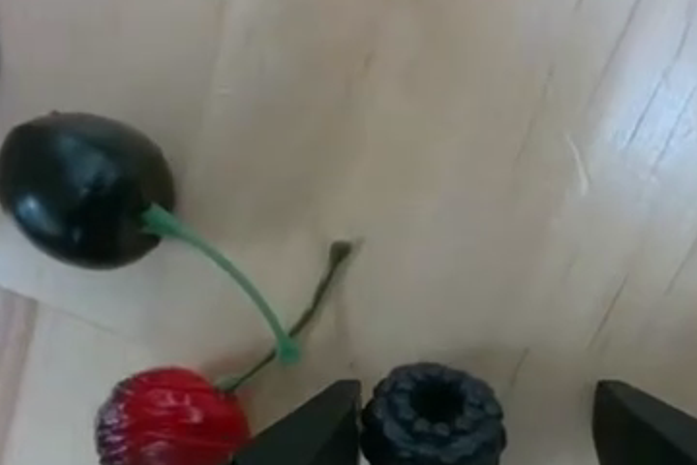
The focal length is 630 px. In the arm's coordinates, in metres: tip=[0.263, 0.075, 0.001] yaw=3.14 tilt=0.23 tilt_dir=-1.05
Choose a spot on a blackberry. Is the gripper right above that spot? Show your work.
Blackberry: pixel (436, 436)
Where the gripper would land: (481, 408)
Error right in the image ≈ -0.008 m
Error up in the image ≈ -0.003 m
Image right, in the arm's axes = (cos(yaw), sin(yaw)) = (cos(3.14), sin(3.14)) = (-1.000, 0.002)
Image up, in the arm's axes = (-sin(yaw), cos(yaw)) = (-0.002, -1.000)
Move = error right × image right + error up × image up = -0.008 × (-1.000, 0.002) + (-0.003) × (-0.002, -1.000) = (0.008, 0.003) m
Target = tip + move = (0.263, 0.075) + (0.008, 0.003) = (0.271, 0.078) m
Distance to move = √(0.008² + 0.003²) = 0.009 m
Lined up (within 0.02 m)? 0.009 < 0.02, so yes
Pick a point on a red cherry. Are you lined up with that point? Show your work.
Red cherry: pixel (171, 425)
Where the gripper would land: (481, 408)
Error right in the image ≈ -0.054 m
Error up in the image ≈ -0.002 m
Image right, in the arm's axes = (cos(yaw), sin(yaw)) = (cos(3.14), sin(3.14)) = (-1.000, 0.002)
Image up, in the arm's axes = (-sin(yaw), cos(yaw)) = (-0.002, -1.000)
Move = error right × image right + error up × image up = -0.054 × (-1.000, 0.002) + (-0.002) × (-0.002, -1.000) = (0.054, 0.002) m
Target = tip + move = (0.263, 0.075) + (0.054, 0.002) = (0.317, 0.077) m
Distance to move = √(0.054² + 0.002²) = 0.054 m
Lined up (within 0.02 m)? 0.054 ≥ 0.02, so no
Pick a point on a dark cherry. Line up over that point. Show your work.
Dark cherry: pixel (82, 190)
Where the gripper would land: (481, 408)
Error right in the image ≈ -0.063 m
Error up in the image ≈ 0.038 m
Image right, in the arm's axes = (cos(yaw), sin(yaw)) = (cos(3.14), sin(3.14)) = (-1.000, 0.002)
Image up, in the arm's axes = (-sin(yaw), cos(yaw)) = (-0.002, -1.000)
Move = error right × image right + error up × image up = -0.063 × (-1.000, 0.002) + 0.038 × (-0.002, -1.000) = (0.063, -0.038) m
Target = tip + move = (0.263, 0.075) + (0.063, -0.038) = (0.326, 0.037) m
Distance to move = √(0.063² + (-0.038)²) = 0.074 m
Lined up before the move (within 0.02 m)? 0.074 ≥ 0.02, so no
